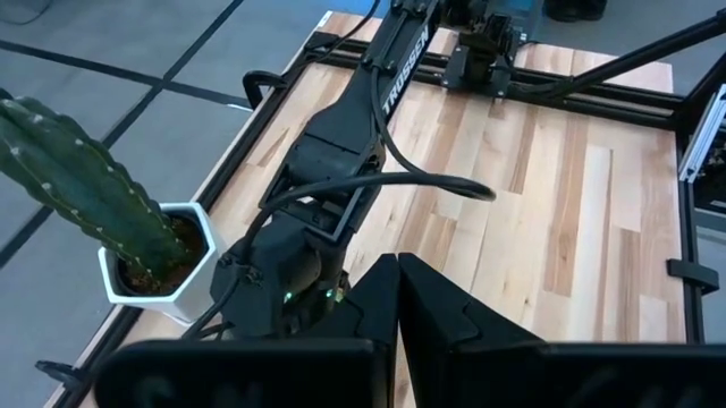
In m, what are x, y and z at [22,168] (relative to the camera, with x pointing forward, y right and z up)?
(0.281, -0.266, 0.030)

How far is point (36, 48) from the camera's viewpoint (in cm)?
236.0

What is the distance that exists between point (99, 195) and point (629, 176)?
74.1cm

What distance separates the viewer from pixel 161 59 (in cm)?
221.7

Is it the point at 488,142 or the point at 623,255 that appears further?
the point at 488,142

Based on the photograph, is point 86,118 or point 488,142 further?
point 86,118

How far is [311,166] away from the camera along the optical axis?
29.0cm

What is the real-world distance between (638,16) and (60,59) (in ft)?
11.414

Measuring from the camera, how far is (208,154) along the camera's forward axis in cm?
179.5

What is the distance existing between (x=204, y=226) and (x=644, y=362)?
0.475 meters

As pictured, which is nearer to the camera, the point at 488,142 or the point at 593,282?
the point at 593,282

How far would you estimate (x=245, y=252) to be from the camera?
25.8cm

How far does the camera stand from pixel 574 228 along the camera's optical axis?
567 millimetres

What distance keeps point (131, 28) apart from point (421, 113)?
2569 mm

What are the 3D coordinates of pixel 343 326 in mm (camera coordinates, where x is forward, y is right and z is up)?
(64, -4, -21)

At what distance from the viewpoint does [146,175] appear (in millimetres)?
1753

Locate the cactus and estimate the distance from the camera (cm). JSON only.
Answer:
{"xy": [85, 194], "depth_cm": 32.1}

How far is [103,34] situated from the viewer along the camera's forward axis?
2.393m
